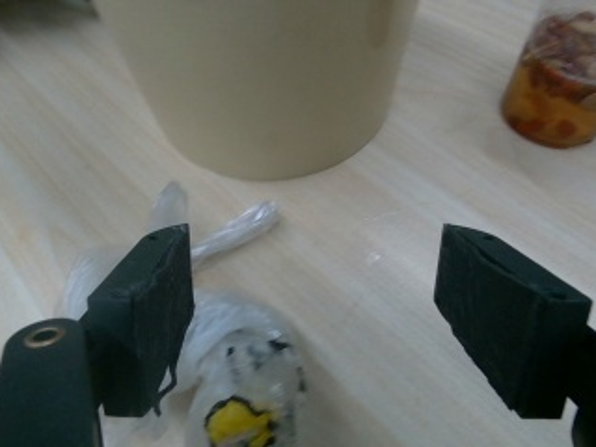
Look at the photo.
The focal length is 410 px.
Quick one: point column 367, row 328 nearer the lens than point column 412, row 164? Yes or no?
yes
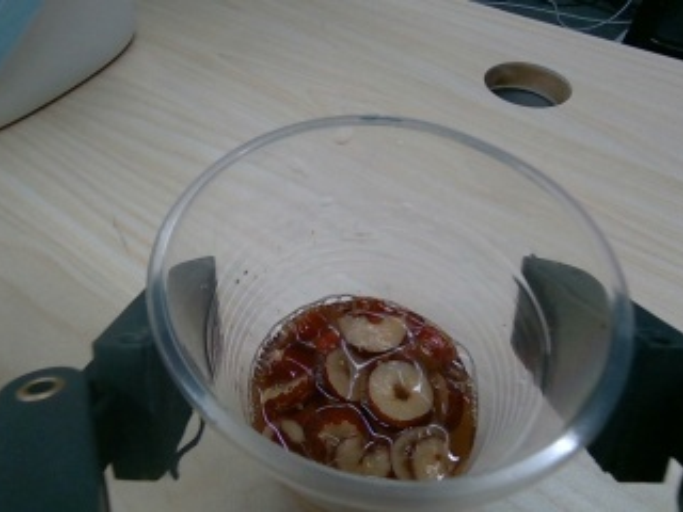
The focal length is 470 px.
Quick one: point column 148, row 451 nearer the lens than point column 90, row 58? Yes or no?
yes
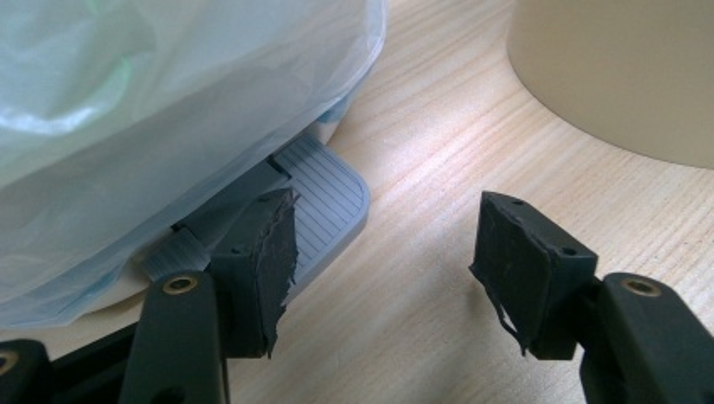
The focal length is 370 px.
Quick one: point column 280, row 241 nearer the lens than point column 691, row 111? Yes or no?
yes
